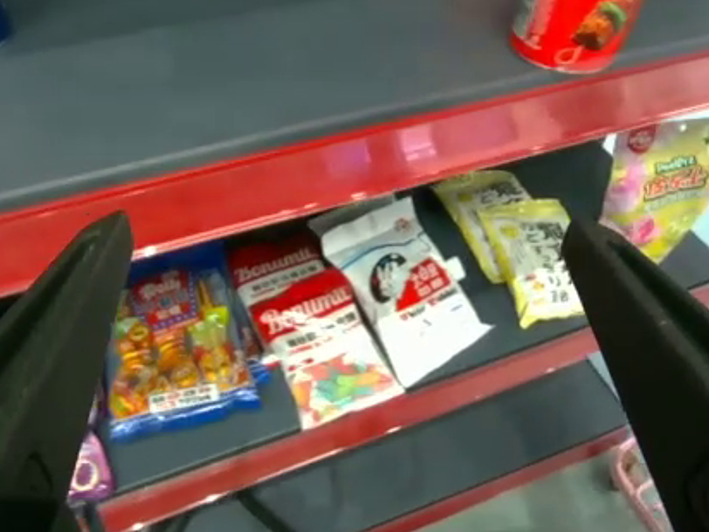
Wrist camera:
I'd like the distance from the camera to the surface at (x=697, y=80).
39.3 cm.
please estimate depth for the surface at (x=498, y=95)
Depth: 33.8 cm.
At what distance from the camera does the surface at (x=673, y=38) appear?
The surface at (x=673, y=38) sits about 38.3 cm away.
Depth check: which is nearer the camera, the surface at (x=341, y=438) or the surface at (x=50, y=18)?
The nearer one is the surface at (x=50, y=18).
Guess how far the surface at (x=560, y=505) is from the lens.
It's about 109.3 cm away.
